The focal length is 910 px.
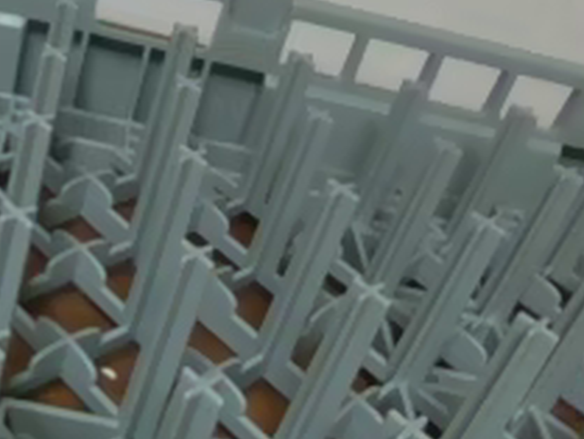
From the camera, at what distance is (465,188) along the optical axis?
466 mm

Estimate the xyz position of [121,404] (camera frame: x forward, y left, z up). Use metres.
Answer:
(0.313, 0.060, -0.064)

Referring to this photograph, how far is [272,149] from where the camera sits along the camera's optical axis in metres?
0.437

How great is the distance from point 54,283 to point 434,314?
146mm

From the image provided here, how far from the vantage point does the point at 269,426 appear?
1.104 feet

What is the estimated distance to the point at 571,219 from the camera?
49.0cm

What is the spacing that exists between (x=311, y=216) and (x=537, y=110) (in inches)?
6.51

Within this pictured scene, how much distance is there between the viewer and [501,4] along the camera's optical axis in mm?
632

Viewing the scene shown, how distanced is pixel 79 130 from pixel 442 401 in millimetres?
193

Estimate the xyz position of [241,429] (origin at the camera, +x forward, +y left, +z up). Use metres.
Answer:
(0.309, 0.018, -0.069)

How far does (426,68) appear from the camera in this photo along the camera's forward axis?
46.3 centimetres

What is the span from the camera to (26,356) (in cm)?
30.9

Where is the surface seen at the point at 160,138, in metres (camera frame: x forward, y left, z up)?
(0.403, 0.060, 0.036)

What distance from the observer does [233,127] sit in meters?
0.445

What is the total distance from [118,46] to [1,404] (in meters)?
0.192

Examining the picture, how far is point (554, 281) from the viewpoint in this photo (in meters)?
0.489

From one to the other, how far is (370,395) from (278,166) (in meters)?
0.132
